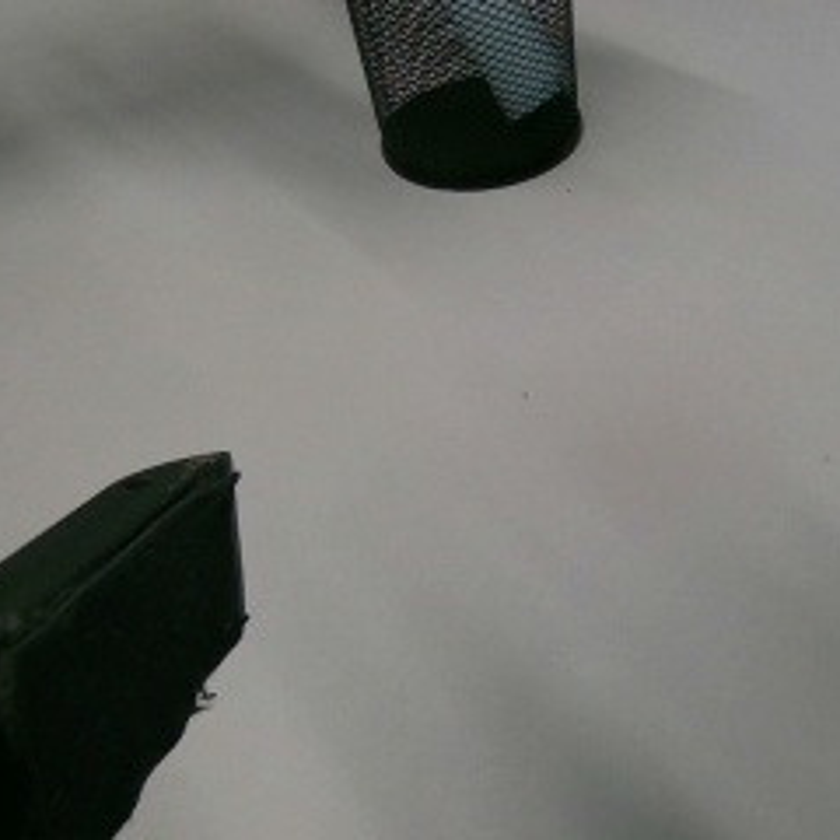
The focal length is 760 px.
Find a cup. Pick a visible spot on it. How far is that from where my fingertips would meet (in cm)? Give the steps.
Where the fingertips would meet: pixel (594, 464), depth ≈ 11.2 cm
Cup: pixel (470, 85), depth ≈ 26.5 cm
Ahead = object depth - fingertip depth = 26.5 - 11.2 = 15.3 cm
Right of the fingertips ≈ -3.1 cm
Down from the fingertips ≈ -12.3 cm
Total distance = √(ahead² + right² + down²) = √(15.3² + (-3.1)² + (-12.3)²) = 19.9 cm
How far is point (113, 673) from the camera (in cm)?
6.6
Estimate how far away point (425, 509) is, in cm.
19.9
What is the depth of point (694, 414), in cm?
20.9
